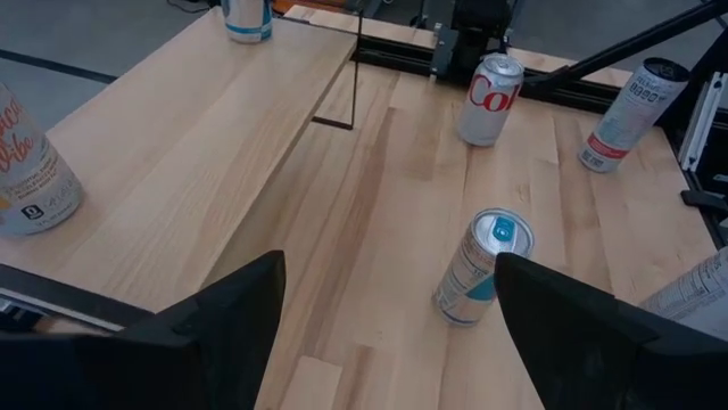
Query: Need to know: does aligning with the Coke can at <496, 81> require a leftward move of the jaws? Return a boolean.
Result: False
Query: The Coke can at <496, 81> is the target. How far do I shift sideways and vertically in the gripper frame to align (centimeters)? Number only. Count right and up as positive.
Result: (16.0, 4.8)
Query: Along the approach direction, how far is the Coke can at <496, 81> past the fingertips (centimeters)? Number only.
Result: 41.6
